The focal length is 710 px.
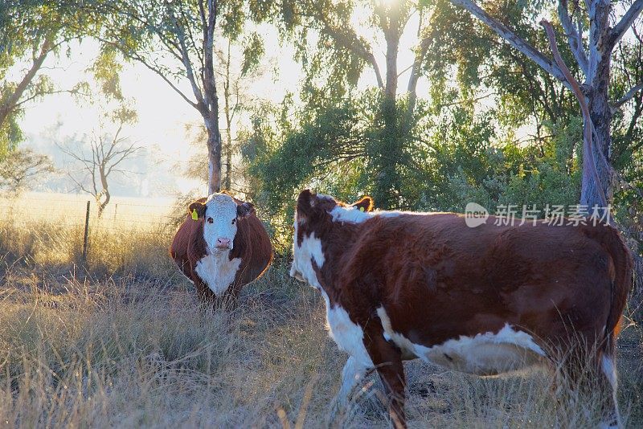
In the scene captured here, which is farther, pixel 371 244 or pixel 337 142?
pixel 337 142

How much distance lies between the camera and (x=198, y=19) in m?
15.9

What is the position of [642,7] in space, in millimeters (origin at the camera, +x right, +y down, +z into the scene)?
(4108, -2648, 9070)

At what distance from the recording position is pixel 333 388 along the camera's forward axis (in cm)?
554

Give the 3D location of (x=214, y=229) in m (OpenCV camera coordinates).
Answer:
(-1.39, 0.19, 9.16)

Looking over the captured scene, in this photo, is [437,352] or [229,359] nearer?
[437,352]

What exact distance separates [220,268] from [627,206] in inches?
221

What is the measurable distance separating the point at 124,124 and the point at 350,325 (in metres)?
21.1

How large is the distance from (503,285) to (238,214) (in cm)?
580

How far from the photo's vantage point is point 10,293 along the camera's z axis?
7641mm

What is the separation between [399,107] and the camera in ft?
42.7

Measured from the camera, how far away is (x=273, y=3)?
1758 cm

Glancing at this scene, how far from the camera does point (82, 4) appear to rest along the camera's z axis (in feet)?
51.8

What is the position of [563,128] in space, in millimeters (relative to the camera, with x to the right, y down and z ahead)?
(3557, -1256, 10406)

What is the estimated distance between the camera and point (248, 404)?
4.69 m

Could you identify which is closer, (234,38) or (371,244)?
(371,244)

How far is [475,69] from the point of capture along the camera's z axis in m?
15.7

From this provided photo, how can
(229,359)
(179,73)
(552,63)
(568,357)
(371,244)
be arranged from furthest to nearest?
(179,73), (552,63), (229,359), (371,244), (568,357)

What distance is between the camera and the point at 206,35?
15.5 metres

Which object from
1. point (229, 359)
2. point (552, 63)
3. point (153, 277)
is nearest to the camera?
point (229, 359)

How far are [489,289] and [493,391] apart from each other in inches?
48.8

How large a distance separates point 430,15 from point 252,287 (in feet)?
29.8

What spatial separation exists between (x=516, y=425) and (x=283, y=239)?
9973 mm
